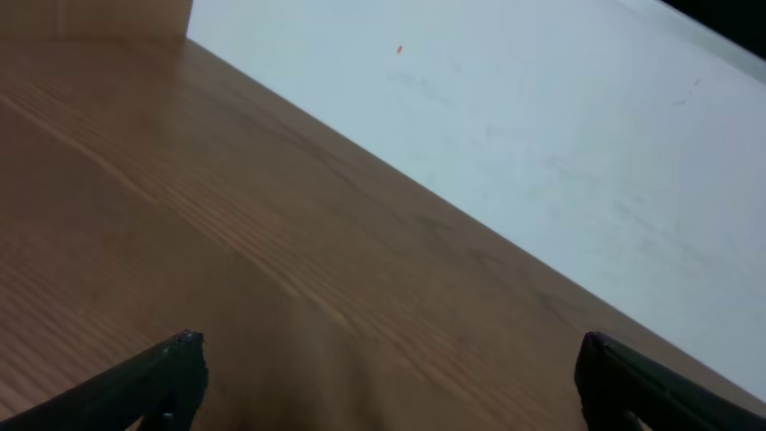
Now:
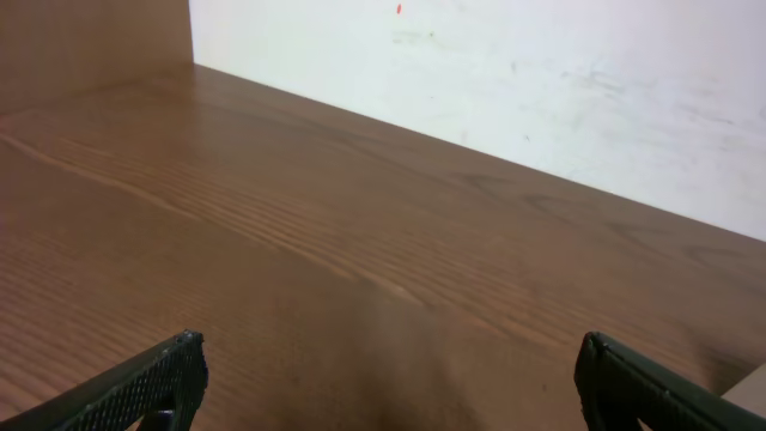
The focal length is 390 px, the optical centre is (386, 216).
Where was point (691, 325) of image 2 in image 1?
hidden
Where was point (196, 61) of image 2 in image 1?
[189, 36]
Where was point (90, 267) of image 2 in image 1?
[35, 231]
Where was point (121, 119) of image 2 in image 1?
[98, 77]
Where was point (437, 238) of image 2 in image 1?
[384, 274]
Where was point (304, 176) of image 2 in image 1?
[273, 184]
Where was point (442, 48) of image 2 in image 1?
[430, 96]
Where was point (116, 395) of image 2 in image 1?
on the gripper
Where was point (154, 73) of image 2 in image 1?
[143, 37]
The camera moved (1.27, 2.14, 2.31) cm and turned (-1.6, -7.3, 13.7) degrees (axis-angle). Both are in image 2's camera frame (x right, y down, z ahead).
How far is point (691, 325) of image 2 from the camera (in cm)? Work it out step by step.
In image 1: hidden, so can't triangulate
Depth by eye ≈ 37.7 cm
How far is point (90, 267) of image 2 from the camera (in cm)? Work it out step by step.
In image 1: (35, 231)
Lens distortion: small
Without the rotation = (35, 231) rotated by (1.6, 7.3, -13.7) degrees = (127, 288)
Parallax in x = 127 - 90 = 37 px
Pixels from centre = 127 - 386 = -259 px
Depth = (focal length * move right - pixels from centre * move ahead) / parallax = (390 * 1.27 - (-259) * 2.31) / 37 = (495.3 - (-598.29)) / 37 = 1093.59 / 37 = 29.6 cm
